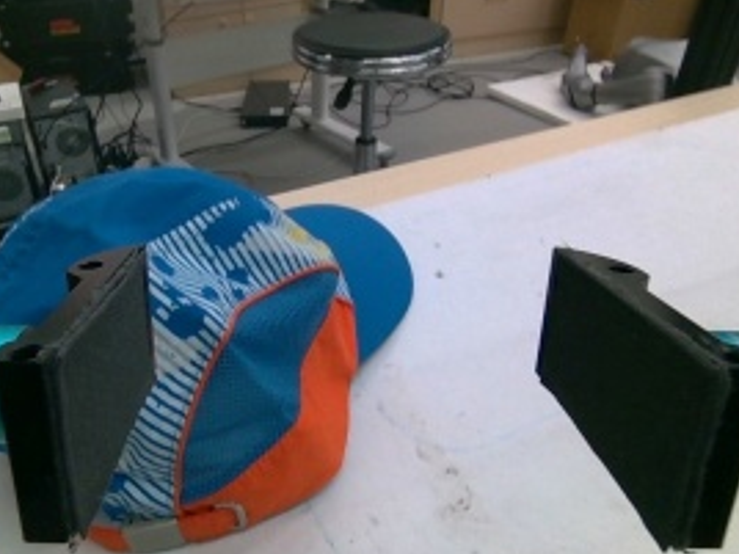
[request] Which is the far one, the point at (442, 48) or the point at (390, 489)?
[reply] The point at (442, 48)
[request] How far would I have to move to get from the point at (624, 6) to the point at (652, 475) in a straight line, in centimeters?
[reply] 311.5 centimeters
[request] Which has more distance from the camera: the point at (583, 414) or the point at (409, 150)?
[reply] The point at (409, 150)
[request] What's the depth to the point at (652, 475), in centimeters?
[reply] 8.3 centimeters
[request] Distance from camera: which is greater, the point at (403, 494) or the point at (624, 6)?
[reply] The point at (624, 6)
